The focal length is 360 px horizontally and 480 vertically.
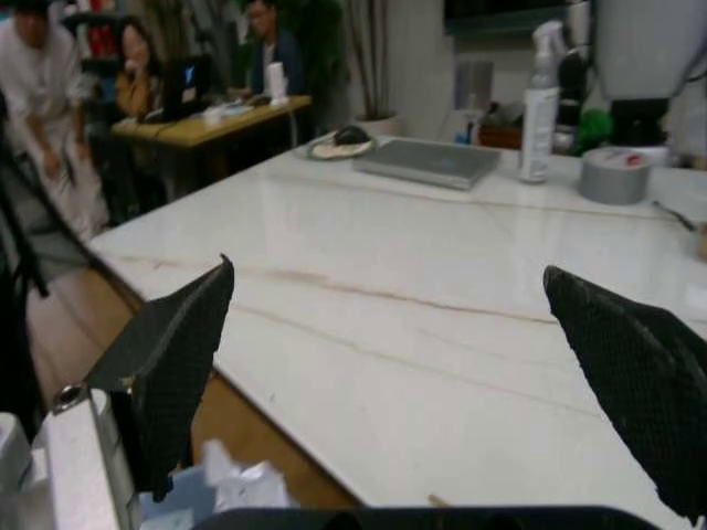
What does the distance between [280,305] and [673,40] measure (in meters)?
0.861

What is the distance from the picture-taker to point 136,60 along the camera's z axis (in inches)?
91.28

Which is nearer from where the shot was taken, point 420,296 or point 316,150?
point 420,296

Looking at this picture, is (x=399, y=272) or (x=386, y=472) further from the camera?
(x=399, y=272)

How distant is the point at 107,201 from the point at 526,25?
316.1cm

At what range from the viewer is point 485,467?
0.300m

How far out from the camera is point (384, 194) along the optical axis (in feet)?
2.554

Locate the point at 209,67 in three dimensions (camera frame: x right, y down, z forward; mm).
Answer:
(-839, -881, 2119)

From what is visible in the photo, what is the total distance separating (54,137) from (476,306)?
3.043m

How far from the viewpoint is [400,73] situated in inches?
112.93

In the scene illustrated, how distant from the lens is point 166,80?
1930 millimetres

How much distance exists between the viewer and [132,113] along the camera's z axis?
2328mm

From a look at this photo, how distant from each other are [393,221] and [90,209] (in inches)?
114.54

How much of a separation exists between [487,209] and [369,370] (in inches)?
15.34

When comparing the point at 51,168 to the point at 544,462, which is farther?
the point at 51,168

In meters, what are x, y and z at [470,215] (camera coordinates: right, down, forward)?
(0.218, -0.068, 0.651)

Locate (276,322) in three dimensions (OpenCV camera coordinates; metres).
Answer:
(-0.100, 0.059, 0.485)

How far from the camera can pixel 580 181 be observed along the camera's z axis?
0.671m

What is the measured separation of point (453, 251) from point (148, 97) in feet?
8.010

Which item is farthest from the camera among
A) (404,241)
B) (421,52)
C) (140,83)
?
(421,52)

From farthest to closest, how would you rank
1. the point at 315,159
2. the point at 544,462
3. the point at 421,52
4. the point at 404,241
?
the point at 421,52
the point at 315,159
the point at 404,241
the point at 544,462

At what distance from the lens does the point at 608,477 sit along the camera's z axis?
282 mm

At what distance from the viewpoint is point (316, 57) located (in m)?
3.054
